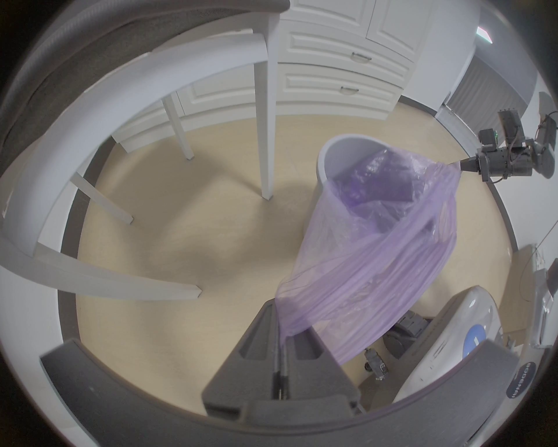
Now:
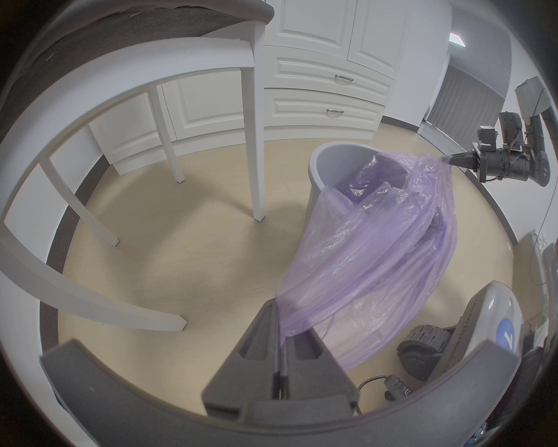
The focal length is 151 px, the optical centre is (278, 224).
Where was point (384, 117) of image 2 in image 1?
[401, 97]
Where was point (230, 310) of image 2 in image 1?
[240, 281]
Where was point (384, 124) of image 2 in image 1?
[401, 103]
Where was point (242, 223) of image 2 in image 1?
[251, 201]
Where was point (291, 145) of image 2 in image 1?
[302, 122]
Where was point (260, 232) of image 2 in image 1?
[268, 211]
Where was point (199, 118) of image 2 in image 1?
[207, 93]
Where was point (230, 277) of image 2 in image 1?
[240, 251]
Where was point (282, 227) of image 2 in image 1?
[289, 206]
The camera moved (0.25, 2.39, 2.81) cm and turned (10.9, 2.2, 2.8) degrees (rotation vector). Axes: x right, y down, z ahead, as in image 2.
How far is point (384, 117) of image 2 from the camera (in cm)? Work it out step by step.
Same point in image 1: (401, 97)
Lens distortion: too large to triangulate
Depth by eye ≈ 129.3 cm
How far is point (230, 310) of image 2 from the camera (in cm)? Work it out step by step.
Same point in image 1: (240, 281)
Lens distortion: too large to triangulate
Depth by eye ≈ 28.3 cm
